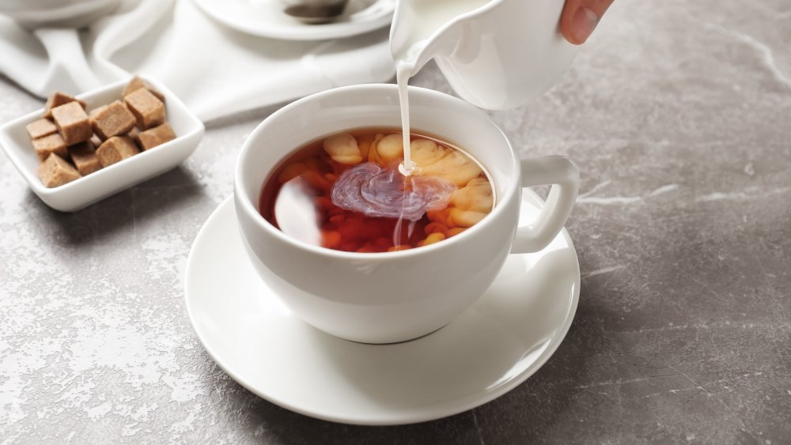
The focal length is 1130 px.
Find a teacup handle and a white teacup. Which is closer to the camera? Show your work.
Teacup handle: at (553, 204), depth: about 44.5 cm
White teacup: at (410, 272), depth: about 38.8 cm
Depths: 38.8 < 44.5
Answer: white teacup
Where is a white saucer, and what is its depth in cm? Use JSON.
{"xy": [380, 367], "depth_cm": 41.7}
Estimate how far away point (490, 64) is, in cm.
43.6
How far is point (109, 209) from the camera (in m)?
0.53
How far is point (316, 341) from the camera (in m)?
0.43
